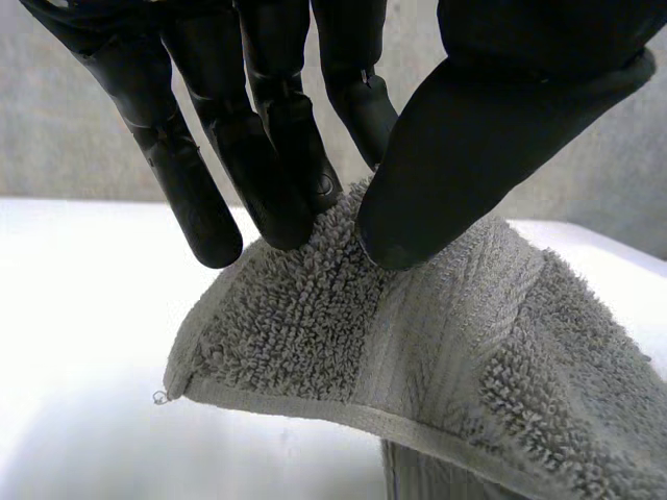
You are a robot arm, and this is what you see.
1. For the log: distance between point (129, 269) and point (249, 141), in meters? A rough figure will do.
0.38 m
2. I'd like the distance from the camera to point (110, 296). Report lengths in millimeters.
390 mm
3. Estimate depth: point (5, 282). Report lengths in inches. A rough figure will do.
15 in
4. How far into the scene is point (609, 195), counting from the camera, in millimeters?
983 mm
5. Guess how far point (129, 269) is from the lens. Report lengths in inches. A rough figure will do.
18 in
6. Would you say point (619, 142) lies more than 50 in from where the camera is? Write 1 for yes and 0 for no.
0
